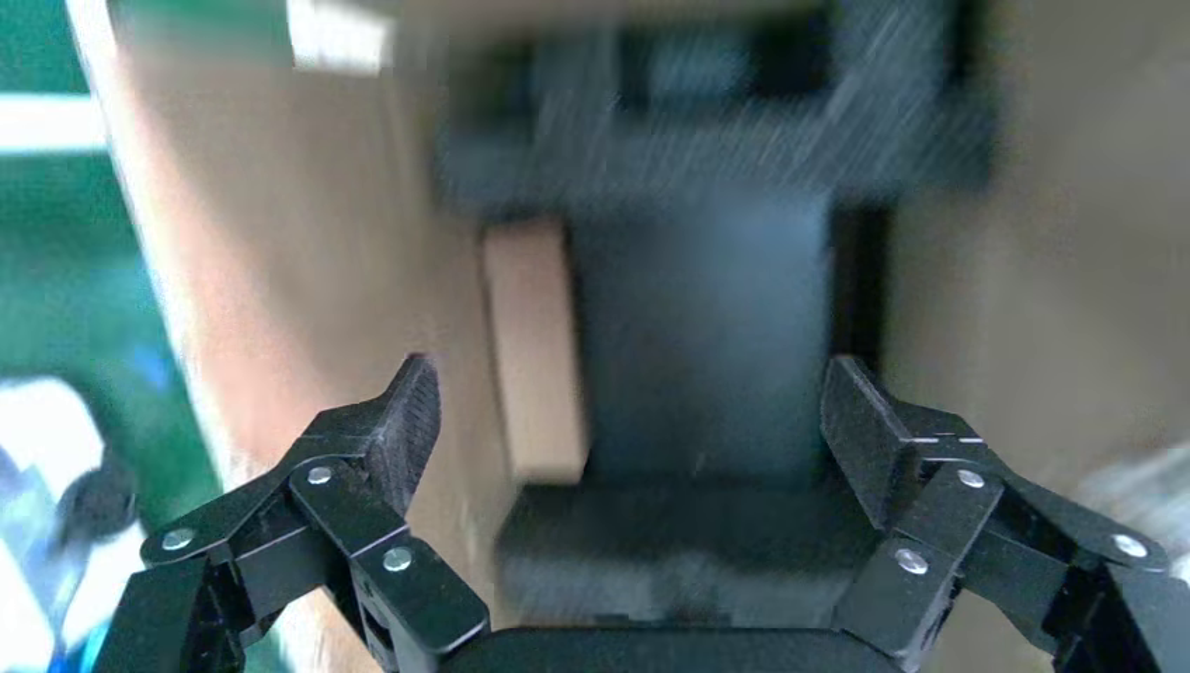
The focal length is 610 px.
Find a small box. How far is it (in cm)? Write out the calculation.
Location: (535, 351)
Opposite edges: (494, 360), (577, 347)
Span in pixels = sqrt((577 - 494)^2 + (360 - 347)^2) = 84 px
True span ≈ 6.1 cm
Distance = focal length * true span / span in pixels = 610 * 6.1 / 84 = 44.3 cm
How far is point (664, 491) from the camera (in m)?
0.458
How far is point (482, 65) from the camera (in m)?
0.330
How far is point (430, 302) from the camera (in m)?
0.344
